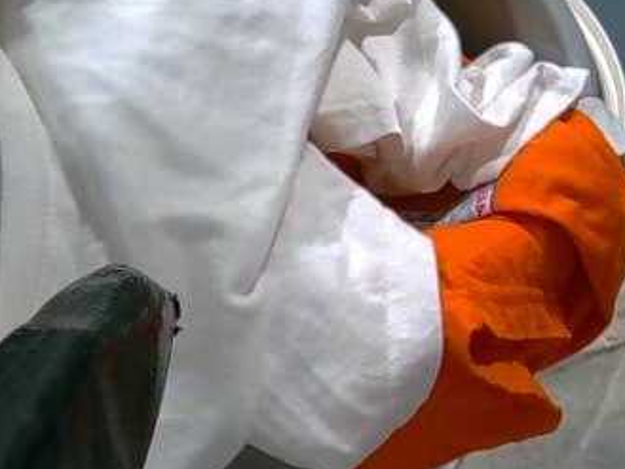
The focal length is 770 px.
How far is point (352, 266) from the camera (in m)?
0.264
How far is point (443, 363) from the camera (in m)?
0.269
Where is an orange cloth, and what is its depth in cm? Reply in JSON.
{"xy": [523, 295], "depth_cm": 28.9}
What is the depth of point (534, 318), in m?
0.295
